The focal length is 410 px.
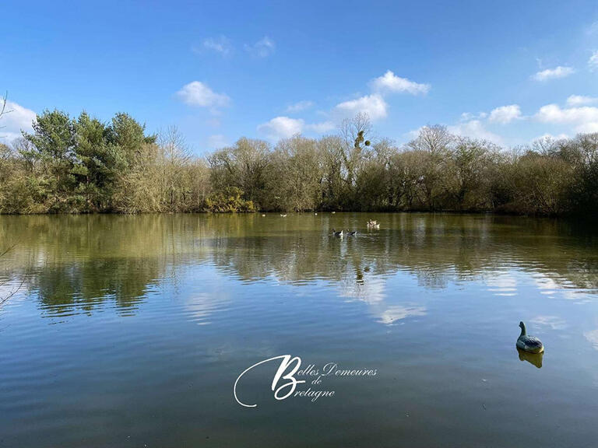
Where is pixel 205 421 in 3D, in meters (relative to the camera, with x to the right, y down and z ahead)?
(-0.89, 1.87, 3.89)

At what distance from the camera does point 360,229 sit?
25312 millimetres

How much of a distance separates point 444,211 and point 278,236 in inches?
1235

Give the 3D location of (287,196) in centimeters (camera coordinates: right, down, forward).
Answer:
(-137, -336, 5000)

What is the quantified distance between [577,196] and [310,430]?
35.6 meters

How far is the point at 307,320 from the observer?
6918mm

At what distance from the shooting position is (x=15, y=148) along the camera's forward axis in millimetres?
47625

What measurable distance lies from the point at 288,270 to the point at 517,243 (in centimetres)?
1120

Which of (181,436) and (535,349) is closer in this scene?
(181,436)

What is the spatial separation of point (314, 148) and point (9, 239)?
36539mm

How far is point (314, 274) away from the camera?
10.9 m

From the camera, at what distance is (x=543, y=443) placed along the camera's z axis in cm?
355

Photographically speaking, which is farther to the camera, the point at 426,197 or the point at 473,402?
the point at 426,197

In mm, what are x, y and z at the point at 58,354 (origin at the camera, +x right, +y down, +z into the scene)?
(-3254, 1767, 5578)

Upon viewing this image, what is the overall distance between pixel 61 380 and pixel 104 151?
4365 cm

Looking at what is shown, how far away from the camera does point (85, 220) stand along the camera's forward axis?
3391cm

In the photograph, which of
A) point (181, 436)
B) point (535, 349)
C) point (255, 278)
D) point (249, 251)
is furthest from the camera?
point (249, 251)

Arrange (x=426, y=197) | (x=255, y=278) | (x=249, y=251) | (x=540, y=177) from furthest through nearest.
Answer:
(x=426, y=197) > (x=540, y=177) > (x=249, y=251) > (x=255, y=278)

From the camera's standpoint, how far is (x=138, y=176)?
43781 mm

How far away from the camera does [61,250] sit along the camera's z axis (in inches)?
615

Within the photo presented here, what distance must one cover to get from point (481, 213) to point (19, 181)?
47.1 m

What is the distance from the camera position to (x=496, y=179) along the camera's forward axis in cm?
4322

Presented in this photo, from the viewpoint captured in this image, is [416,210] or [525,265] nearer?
[525,265]
